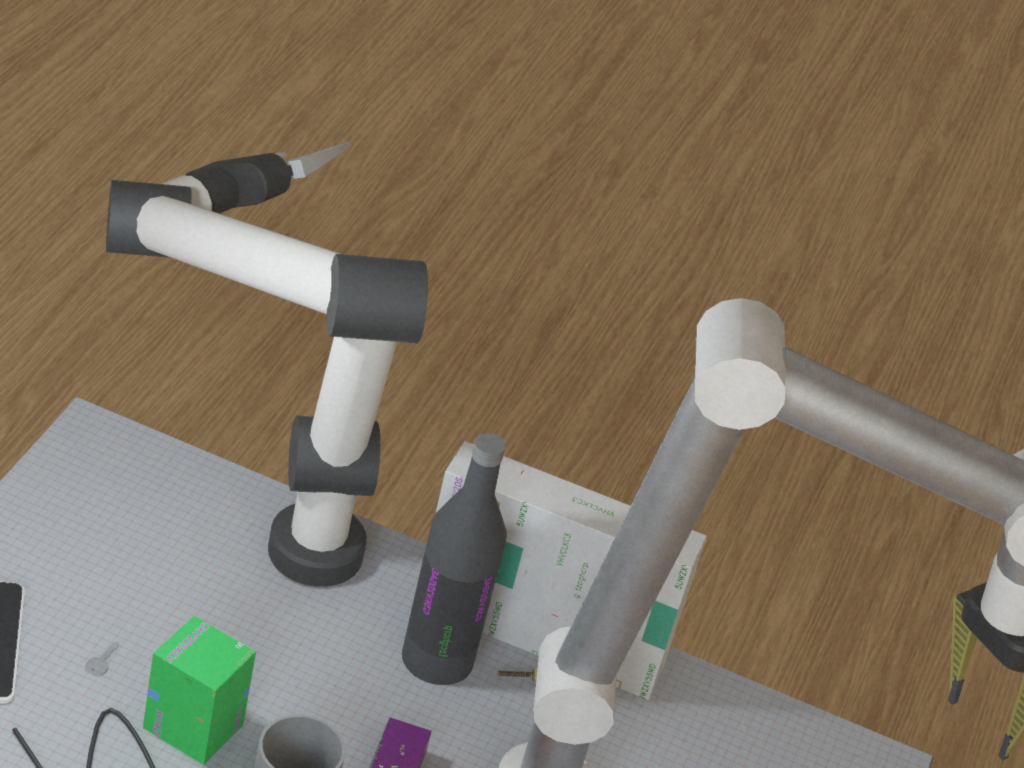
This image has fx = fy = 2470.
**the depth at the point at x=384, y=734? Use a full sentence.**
The point at x=384, y=734 has a depth from the camera of 2.41 m.

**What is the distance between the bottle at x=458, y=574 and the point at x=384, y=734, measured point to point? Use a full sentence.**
The Euclidean distance from the bottle at x=458, y=574 to the point at x=384, y=734 measures 0.17 m.

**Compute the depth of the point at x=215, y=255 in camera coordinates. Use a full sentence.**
Measured from the camera, the point at x=215, y=255 is 2.50 m away.

